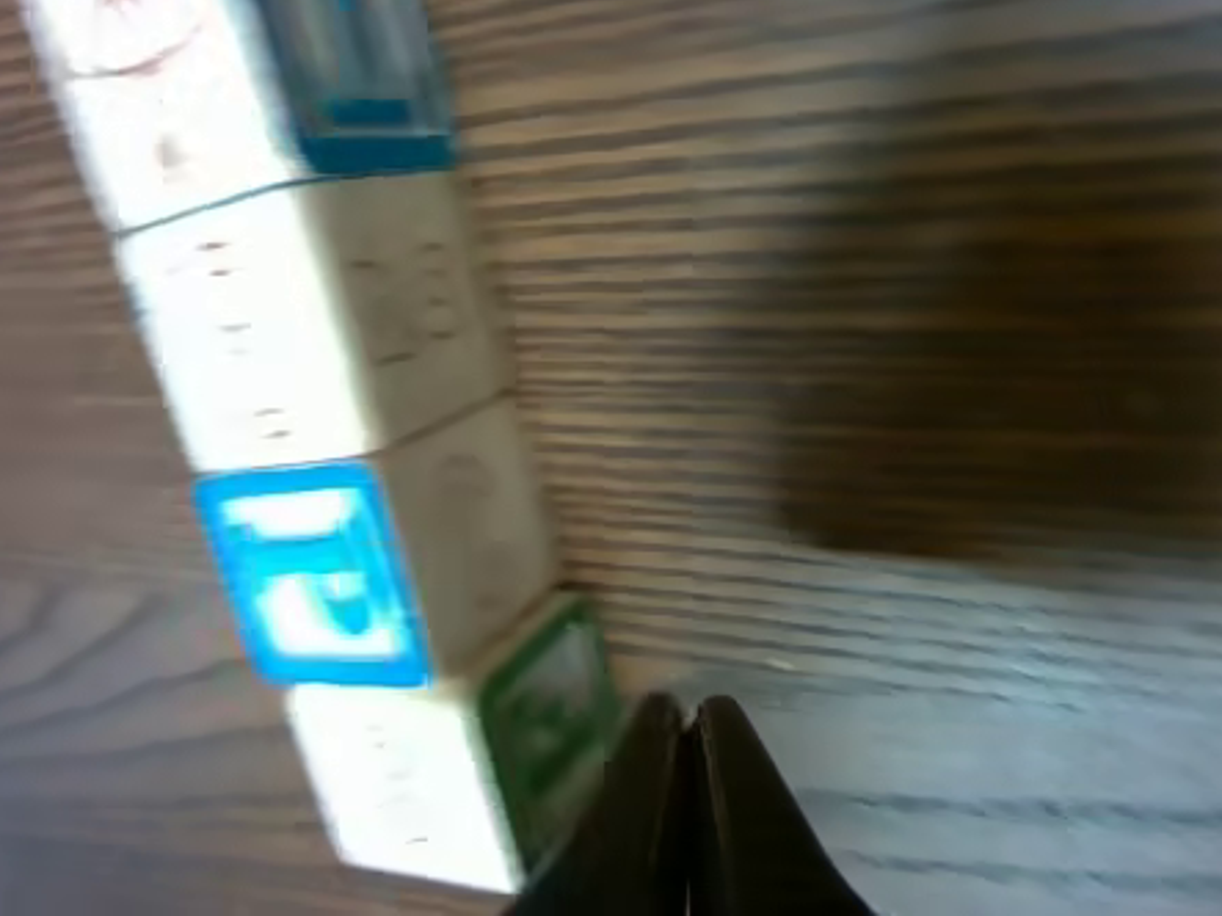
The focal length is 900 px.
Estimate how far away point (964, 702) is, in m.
0.11
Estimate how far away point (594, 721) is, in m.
0.13
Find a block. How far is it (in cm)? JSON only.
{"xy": [382, 547], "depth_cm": 10.6}
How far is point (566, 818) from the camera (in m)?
0.12
